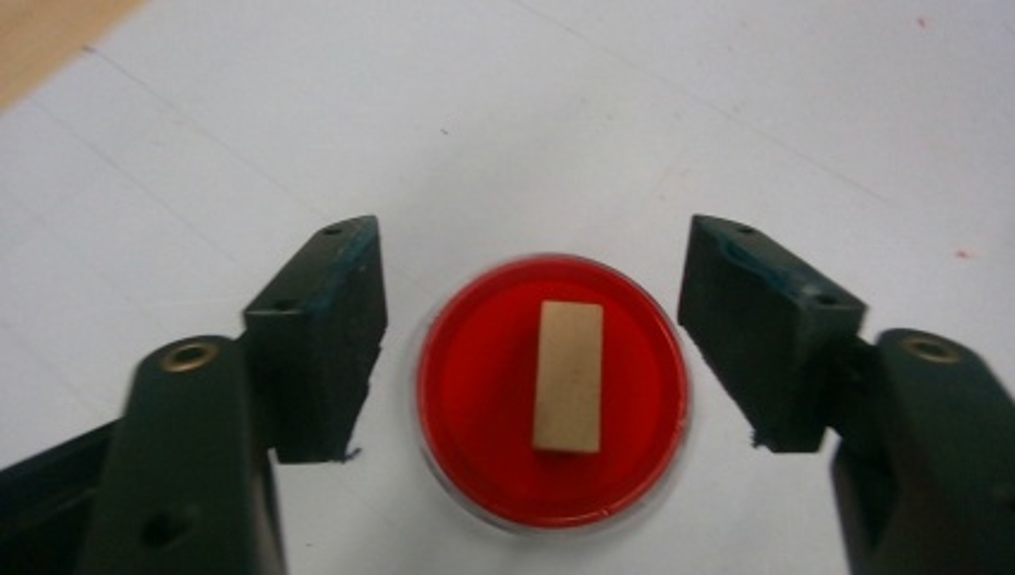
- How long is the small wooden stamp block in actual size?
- roughly 3.5 cm
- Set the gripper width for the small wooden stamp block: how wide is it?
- roughly 1.5 cm
